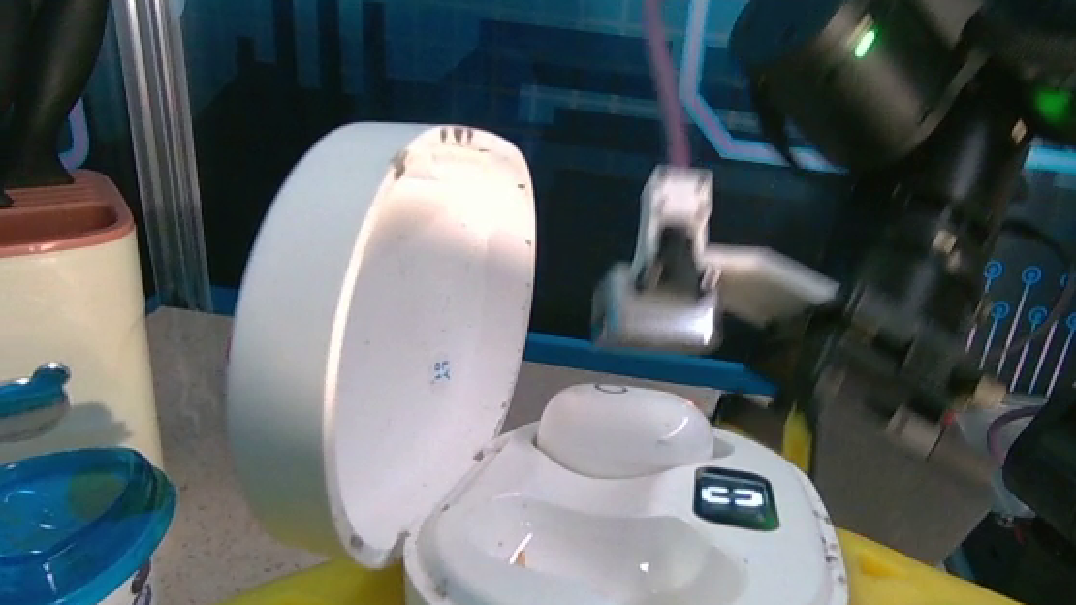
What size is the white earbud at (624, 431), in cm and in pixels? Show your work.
Physical size ≈ 2.0 cm
Endpoints: (538, 431), (710, 431)
Size in the image = 710 − 538 = 172 px
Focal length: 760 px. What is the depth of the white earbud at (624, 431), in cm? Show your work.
Depth = focal length × physical size ÷ size in the image = 760 × 2.0 ÷ 172 = 8.8 cm
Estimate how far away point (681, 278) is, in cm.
24.6
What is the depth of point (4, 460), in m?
0.381
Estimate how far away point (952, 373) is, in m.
0.230
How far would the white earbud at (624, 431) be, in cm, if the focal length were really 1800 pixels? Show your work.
Depth = focal length × physical size ÷ size in the image = 1800 × 2.0 ÷ 172 = 20.9 cm
